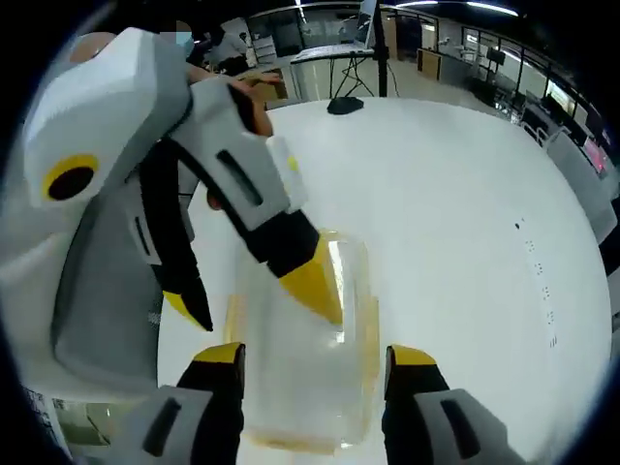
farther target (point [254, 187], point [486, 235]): point [486, 235]
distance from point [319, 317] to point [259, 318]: 7.0 centimetres
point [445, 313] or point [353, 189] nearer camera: point [445, 313]
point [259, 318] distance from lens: 22.1 centimetres
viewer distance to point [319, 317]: 21.1 centimetres
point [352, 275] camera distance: 22.8 centimetres
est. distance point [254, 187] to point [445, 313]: 22.9 centimetres
